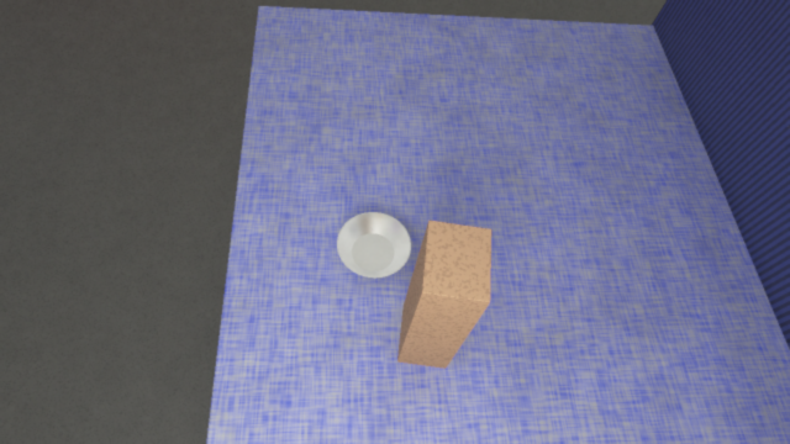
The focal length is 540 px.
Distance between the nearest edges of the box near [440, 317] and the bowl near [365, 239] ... 3.6cm
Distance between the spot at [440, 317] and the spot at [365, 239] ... 25.0cm
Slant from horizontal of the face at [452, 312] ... 90°
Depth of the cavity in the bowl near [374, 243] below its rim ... 2.5cm
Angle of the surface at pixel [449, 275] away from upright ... 90°
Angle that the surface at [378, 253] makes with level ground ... 0°
